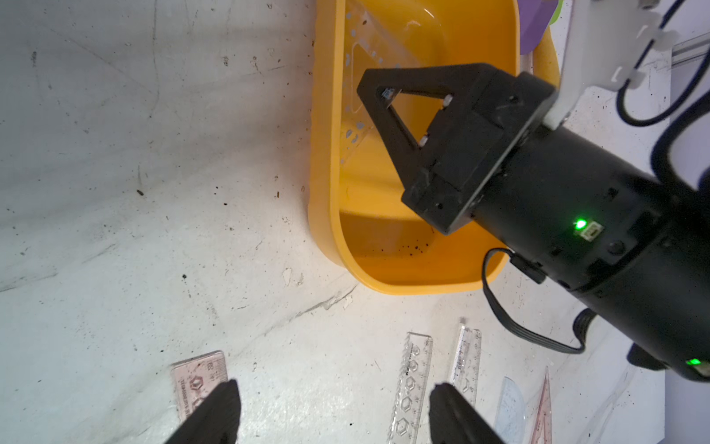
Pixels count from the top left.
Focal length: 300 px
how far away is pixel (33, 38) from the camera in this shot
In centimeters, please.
14.8 cm.

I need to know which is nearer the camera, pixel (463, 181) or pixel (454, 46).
Pixel (463, 181).

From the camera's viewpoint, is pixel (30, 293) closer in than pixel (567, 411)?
Yep.

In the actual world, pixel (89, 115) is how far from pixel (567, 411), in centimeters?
57.3 cm.

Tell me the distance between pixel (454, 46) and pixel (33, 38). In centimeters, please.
30.6 cm.

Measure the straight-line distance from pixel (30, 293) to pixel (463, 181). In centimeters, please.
22.2 cm.

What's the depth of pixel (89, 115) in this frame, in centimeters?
15.9 cm.

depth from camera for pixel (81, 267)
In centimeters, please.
15.4 cm.

